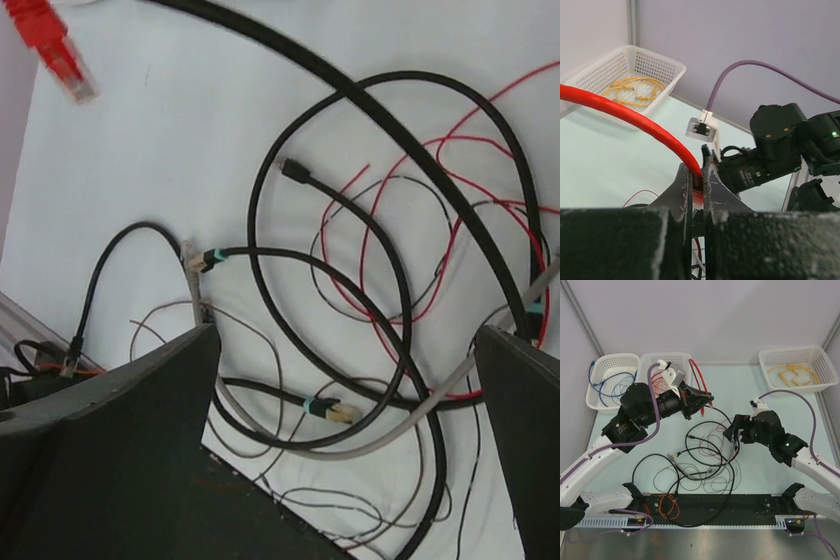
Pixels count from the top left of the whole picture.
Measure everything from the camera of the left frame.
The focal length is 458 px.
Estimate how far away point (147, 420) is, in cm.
9.7
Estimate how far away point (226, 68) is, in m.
0.41
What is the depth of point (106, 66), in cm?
50.6
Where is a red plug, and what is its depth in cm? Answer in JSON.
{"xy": [50, 53], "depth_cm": 15.5}
